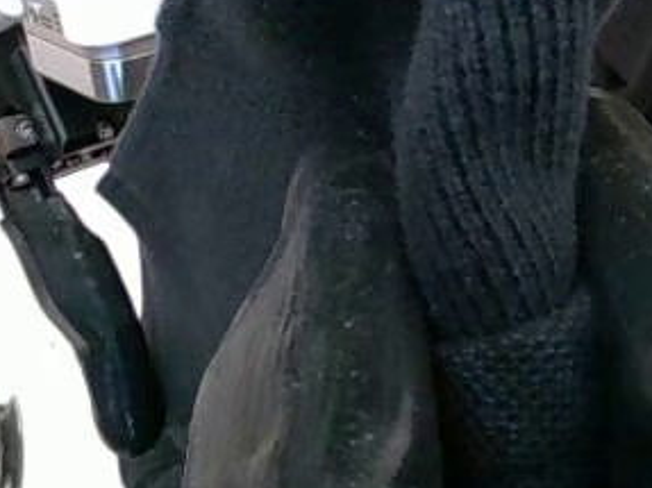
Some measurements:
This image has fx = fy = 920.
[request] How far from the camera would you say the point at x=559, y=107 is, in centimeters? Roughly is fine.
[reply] Estimated at 6cm.
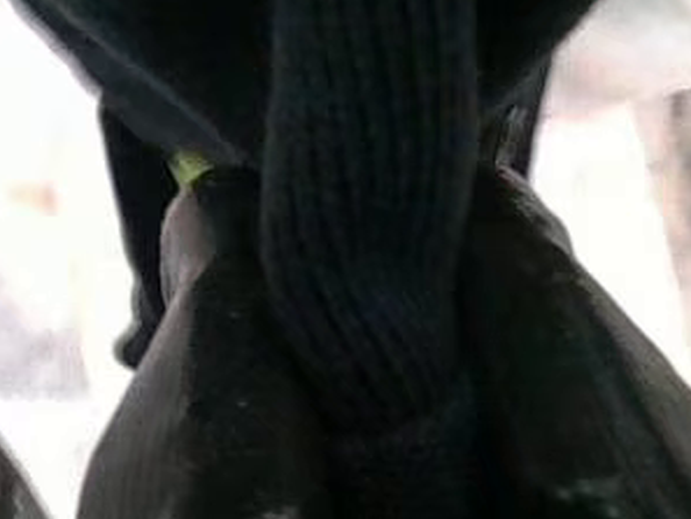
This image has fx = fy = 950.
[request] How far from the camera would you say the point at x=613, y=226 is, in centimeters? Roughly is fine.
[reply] Estimated at 80cm.
